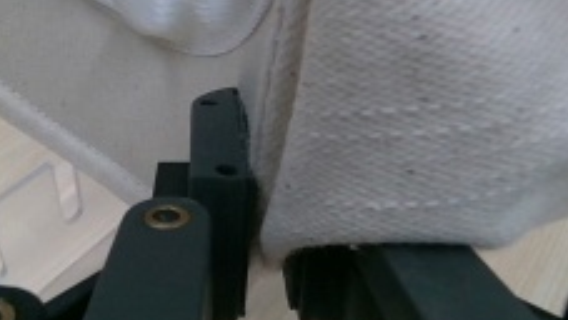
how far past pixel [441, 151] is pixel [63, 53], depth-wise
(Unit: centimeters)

9.2

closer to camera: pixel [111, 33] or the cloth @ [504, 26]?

cloth @ [504, 26]

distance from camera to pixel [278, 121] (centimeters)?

7.3

